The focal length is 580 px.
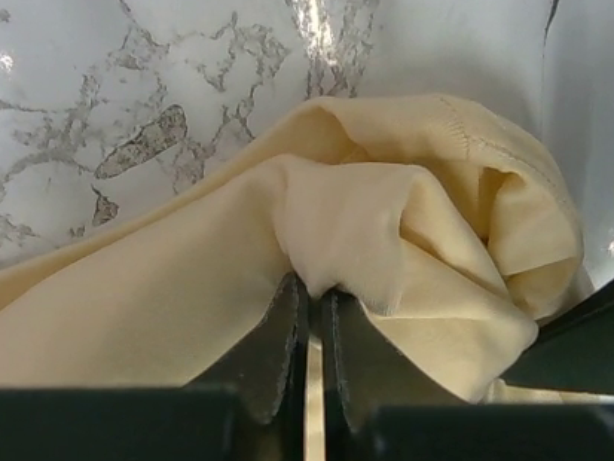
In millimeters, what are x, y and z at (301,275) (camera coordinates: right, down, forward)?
(-1, 10, 135)

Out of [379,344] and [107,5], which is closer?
[379,344]

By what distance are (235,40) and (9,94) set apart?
0.05m

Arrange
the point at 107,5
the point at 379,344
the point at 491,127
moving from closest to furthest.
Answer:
the point at 379,344, the point at 107,5, the point at 491,127

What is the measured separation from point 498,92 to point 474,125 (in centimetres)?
3.4

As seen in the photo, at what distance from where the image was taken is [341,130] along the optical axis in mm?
151

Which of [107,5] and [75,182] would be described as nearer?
[107,5]

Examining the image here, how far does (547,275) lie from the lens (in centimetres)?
16.6

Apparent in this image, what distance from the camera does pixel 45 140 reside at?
13.5 centimetres

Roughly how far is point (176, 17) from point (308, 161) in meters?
0.05

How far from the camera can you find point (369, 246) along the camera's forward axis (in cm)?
12.7

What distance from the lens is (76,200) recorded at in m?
0.15

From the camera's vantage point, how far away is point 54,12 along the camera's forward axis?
0.393 feet

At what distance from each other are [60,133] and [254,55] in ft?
0.16

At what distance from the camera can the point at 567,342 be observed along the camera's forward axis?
20.0 centimetres

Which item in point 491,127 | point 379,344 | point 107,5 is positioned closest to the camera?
point 379,344

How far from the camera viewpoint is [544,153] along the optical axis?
0.496ft

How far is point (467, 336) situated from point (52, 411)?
14.9 cm

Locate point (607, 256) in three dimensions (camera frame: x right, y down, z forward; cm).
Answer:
(12.2, 1.1, 23.2)

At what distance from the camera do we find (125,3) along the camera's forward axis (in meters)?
0.12

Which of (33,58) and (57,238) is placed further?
(57,238)

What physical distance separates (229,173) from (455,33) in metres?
0.07

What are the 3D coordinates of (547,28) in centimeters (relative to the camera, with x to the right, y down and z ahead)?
(6.8, -5.6, 15.9)
